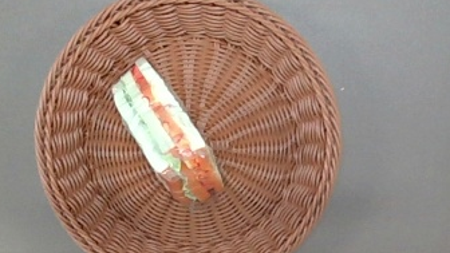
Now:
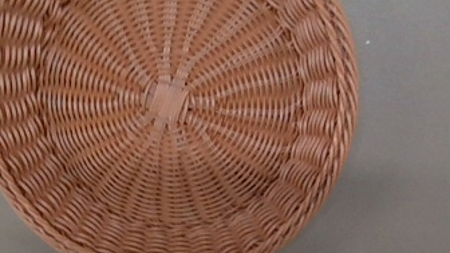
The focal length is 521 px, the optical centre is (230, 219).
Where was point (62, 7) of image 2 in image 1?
[102, 79]
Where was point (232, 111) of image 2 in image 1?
[242, 150]
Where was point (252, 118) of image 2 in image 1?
[258, 154]
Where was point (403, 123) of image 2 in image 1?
[376, 149]
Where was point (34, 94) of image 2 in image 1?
[82, 148]
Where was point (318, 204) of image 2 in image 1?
[316, 217]
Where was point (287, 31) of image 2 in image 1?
[280, 85]
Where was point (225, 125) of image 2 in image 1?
[238, 161]
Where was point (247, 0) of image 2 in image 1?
[247, 64]
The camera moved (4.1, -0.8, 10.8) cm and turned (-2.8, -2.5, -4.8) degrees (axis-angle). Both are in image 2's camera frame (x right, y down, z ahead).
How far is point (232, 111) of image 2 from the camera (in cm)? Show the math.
Match in image 1: (242, 150)
Lens distortion: small
Corrected for the turn = (242, 150) rotated by (2.8, 2.5, 4.8) degrees = (272, 126)
Shift in x = 272 - 232 = 40 px
Pixels from centre = 272 - 230 = 42 px
Depth = (focal length * move right - pixels from centre * move ahead) / shift = (521 * 4.1 - 42 * 10.8) / 40 = (2136.1 - 453.6) / 40 = 1682.5 / 40 = 42.1 cm
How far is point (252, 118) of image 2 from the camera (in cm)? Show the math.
Match in image 1: (258, 154)
Lens distortion: small
Corrected for the turn = (258, 154) rotated by (2.8, 2.5, 4.8) degrees = (288, 131)
Shift in x = 288 - 252 = 36 px
Pixels from centre = 288 - 230 = 58 px
Depth = (focal length * move right - pixels from centre * move ahead) / shift = (521 * 4.1 - 58 * 10.8) / 36 = (2136.1 - 626.4) / 36 = 1509.7 / 36 = 41.9 cm
